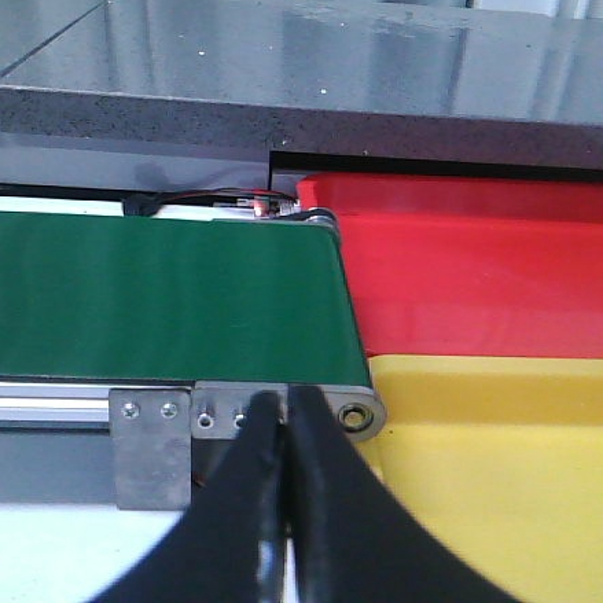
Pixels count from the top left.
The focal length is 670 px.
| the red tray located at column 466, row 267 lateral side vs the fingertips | Right. |
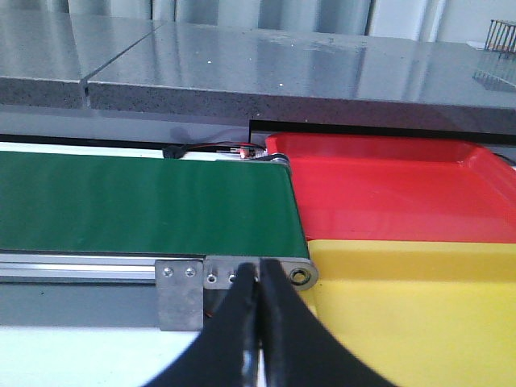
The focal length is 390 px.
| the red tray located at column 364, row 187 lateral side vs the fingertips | Right. |
